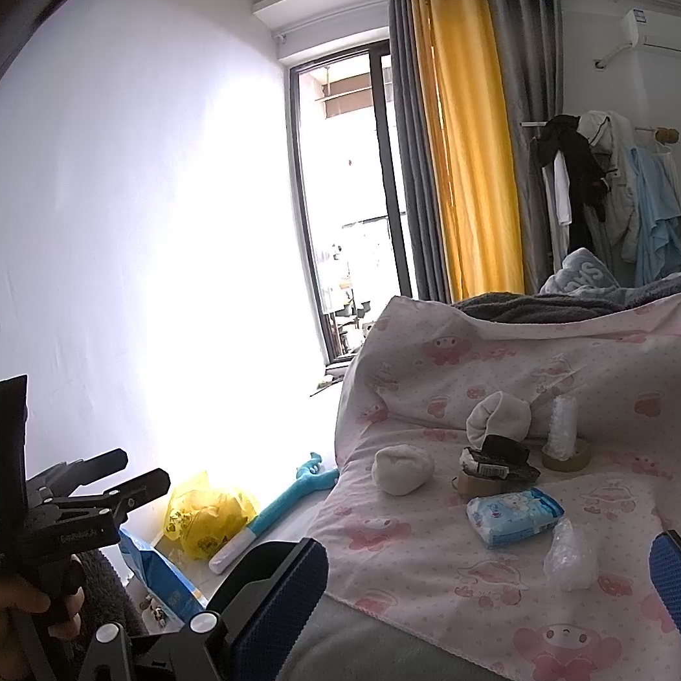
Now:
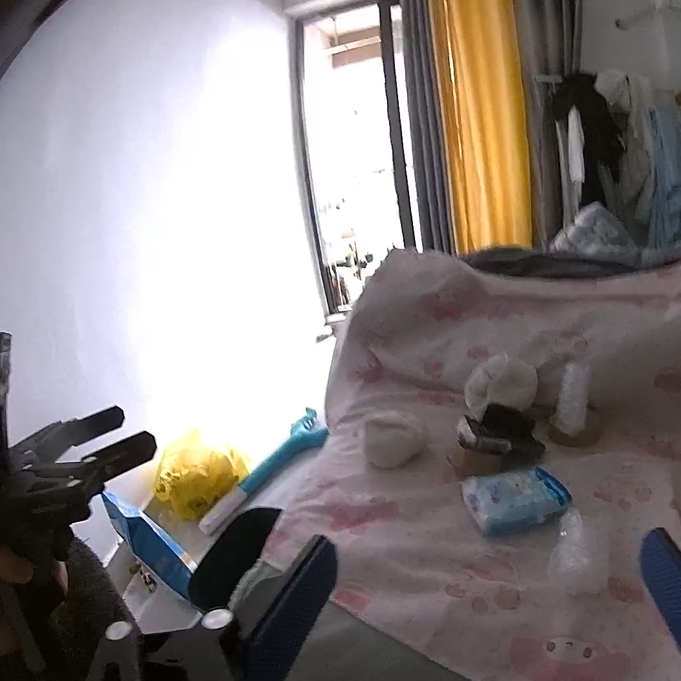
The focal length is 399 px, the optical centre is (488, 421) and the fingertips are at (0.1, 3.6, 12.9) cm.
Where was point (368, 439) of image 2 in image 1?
[381, 471]
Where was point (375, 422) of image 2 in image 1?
[387, 454]
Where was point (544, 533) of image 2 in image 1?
[540, 542]
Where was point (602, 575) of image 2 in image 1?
[593, 573]
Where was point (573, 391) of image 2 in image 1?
[562, 422]
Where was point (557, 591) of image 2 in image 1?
[553, 588]
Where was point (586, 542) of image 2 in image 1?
[576, 544]
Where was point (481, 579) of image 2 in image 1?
[486, 582]
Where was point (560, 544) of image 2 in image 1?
[554, 547]
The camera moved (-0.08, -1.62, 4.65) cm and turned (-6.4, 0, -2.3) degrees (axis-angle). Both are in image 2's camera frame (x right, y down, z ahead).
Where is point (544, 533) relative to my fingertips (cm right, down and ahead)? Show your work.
In image 1: (540, 542)
Lens distortion: small
With the camera's turn undone = (540, 542) rotated by (6.4, 0, 2.3) degrees = (535, 497)
Parallax in y = 497 - 533 = -36 px
Pixels from centre = 497 - 421 = 76 px
Depth = (focal length * move down - pixels from centre * move ahead) / parallax = (399 * (-1.62) - 76 * 4.65) / (-36) = (-646.38 - 353.4) / (-36) = -999.78 / (-36) = 27.8 cm
Right of the camera ≈ 4.1 cm
Down from the camera ≈ 8.1 cm
From the fingertips = (right, down, depth) - fingertips = (4.1, 8.1, 27.8) - (0.1, 3.6, 12.9) = (4.0, 4.5, 14.9) cm
Between the fingers? no
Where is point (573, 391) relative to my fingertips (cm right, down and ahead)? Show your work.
In image 1: (562, 422)
Lens distortion: too large to triangulate
Estimated depth ≈ 37.6 cm
Right of the camera = (x - centre x) * depth / focal length = (573 - 488) * 37.6 / 399 = 8.0 cm
Down from the camera = (y - centre y) * depth / focal length = (391 - 421) * 37.6 / 399 = -2.8 cm
From the fingertips = (right, down, depth) - fingertips = (8.0, -2.8, 37.6) - (0.1, 3.6, 12.9) = (7.9, -6.4, 24.7) cm
Between the fingers? no
